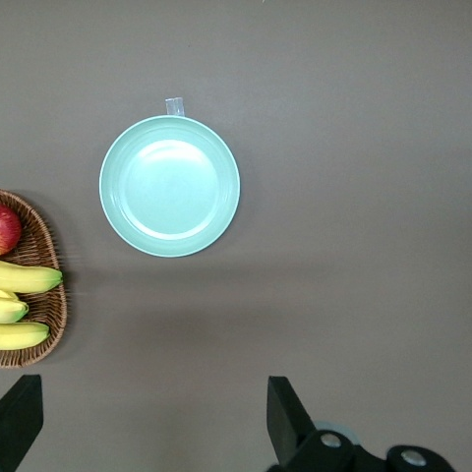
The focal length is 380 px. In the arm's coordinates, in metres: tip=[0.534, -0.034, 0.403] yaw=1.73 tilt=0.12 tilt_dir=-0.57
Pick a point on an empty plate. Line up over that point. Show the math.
Empty plate: pixel (168, 186)
Where the gripper would land: (194, 234)
Offset right in the picture ≈ -0.037 m
Offset up in the picture ≈ 0.069 m
Picture right, in the arm's axes = (cos(yaw), sin(yaw)) = (cos(1.73), sin(1.73)) = (-0.159, 0.987)
Picture up, in the arm's axes = (-sin(yaw), cos(yaw)) = (-0.987, -0.159)
Move = offset right × picture right + offset up × picture up = -0.037 × (-0.159, 0.987) + 0.069 × (-0.987, -0.159) = (-0.062, -0.047) m
Target = tip + move = (0.534, -0.034) + (-0.062, -0.047) = (0.472, -0.081) m
Length of the move = √((-0.062)² + (-0.047)²) = 0.078 m
Lined up before moving (within 0.02 m)? 0.078 ≥ 0.02, so no
